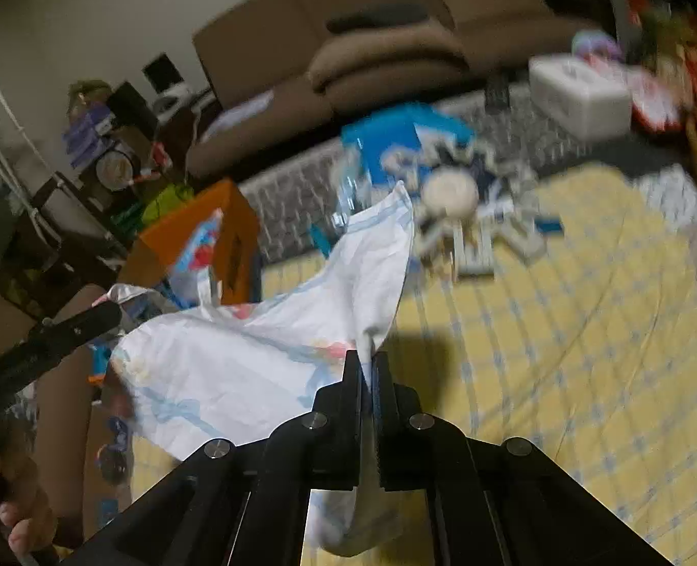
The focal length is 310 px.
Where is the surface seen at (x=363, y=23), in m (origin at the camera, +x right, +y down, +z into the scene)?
(0.037, -0.874, 0.792)

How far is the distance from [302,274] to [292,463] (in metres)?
0.339

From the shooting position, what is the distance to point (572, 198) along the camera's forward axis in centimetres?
29.7

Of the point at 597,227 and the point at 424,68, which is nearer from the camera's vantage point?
the point at 597,227

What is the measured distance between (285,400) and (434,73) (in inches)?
41.01

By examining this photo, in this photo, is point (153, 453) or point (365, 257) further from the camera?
point (153, 453)

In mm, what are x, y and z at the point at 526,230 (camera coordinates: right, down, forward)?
(192, -56, 298)

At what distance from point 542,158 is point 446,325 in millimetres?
293

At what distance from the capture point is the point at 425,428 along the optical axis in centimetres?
7.3

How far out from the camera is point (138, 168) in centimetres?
131.9

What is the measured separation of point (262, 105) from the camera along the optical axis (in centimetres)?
102.8

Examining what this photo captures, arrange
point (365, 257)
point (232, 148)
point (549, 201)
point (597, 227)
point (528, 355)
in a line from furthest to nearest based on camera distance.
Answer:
point (232, 148) > point (549, 201) > point (597, 227) > point (528, 355) > point (365, 257)

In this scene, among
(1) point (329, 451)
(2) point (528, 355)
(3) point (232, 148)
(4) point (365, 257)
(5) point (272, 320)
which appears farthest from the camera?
(3) point (232, 148)

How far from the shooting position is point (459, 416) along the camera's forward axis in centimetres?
22.9

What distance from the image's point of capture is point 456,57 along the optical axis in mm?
783

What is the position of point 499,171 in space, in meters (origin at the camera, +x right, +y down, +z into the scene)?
(0.190, -0.142, 0.349)

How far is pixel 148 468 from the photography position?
0.991ft

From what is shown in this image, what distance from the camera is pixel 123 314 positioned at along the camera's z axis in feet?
0.575

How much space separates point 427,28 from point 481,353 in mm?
1008

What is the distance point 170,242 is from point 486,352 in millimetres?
538

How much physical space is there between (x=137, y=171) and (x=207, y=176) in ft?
2.147

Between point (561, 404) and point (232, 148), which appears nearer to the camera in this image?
point (561, 404)

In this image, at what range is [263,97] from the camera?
110.7 centimetres
